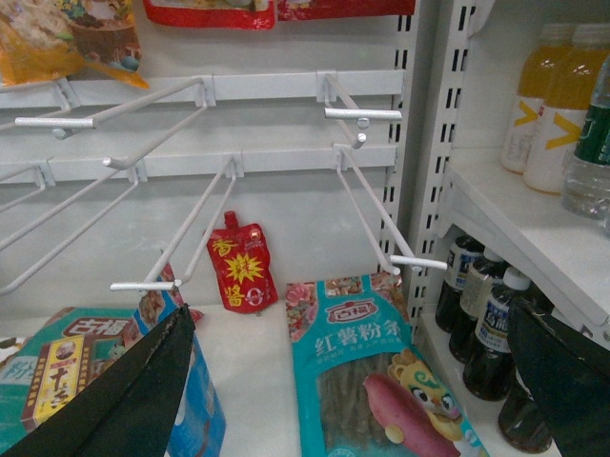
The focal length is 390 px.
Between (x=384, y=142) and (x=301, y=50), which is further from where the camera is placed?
(x=384, y=142)

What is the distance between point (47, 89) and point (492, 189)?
1.830 ft

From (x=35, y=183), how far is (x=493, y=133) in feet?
2.181

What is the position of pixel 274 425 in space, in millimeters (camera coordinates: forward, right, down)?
(470, -50, 233)

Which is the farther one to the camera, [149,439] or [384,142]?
[384,142]

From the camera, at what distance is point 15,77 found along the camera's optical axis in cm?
42.0

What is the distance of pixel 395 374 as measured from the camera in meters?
0.478

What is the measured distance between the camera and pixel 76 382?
45.2 centimetres

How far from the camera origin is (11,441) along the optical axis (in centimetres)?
40.0

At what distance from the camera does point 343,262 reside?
0.662 m

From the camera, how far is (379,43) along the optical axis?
19.36 inches

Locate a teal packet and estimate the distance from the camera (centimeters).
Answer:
(381, 380), 46.9 centimeters

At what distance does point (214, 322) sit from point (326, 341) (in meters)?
0.197

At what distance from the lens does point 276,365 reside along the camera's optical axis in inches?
21.78

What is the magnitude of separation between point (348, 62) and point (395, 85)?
67 mm

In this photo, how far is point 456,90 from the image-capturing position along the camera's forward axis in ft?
1.752

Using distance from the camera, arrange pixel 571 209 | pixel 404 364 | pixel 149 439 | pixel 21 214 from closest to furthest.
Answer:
pixel 149 439, pixel 571 209, pixel 404 364, pixel 21 214

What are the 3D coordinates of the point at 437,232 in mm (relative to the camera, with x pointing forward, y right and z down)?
(642, 205, -8)
